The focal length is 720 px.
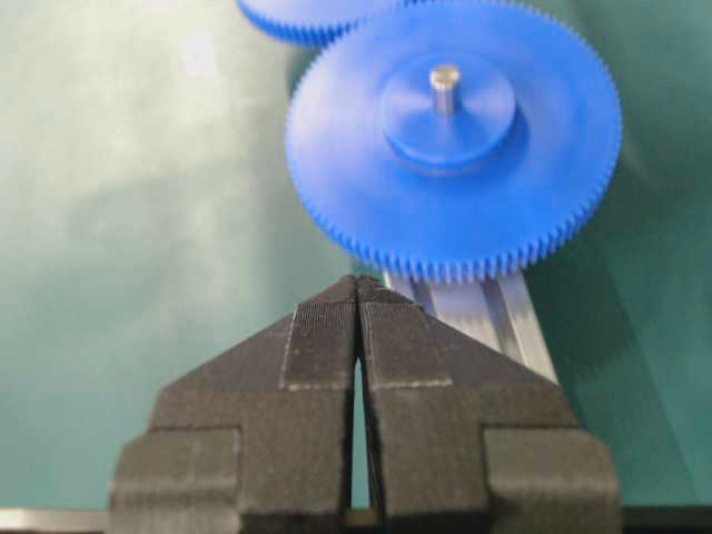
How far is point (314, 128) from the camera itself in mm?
329

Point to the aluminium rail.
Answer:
(490,312)

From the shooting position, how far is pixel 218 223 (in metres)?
0.39

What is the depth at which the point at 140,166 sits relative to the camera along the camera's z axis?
41.0 cm

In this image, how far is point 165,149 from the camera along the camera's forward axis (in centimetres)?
41.3

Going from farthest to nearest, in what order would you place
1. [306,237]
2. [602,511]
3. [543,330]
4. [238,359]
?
[306,237] → [543,330] → [238,359] → [602,511]

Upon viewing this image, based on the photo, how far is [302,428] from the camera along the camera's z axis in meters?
0.09

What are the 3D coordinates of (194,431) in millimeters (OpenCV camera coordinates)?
(-18, 18, 84)

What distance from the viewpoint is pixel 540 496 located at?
0.08 metres

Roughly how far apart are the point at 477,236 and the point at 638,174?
0.381ft

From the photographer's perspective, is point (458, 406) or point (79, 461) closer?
point (458, 406)

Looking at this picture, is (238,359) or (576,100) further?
(576,100)

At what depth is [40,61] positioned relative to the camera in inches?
18.08

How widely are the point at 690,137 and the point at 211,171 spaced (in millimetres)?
251

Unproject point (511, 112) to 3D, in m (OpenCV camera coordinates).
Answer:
(0.067, -0.069, 0.306)

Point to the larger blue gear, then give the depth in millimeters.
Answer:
(445, 167), 303 millimeters

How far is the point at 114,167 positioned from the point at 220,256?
3.65 inches

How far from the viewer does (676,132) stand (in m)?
0.37

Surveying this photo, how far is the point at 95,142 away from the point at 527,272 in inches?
10.16
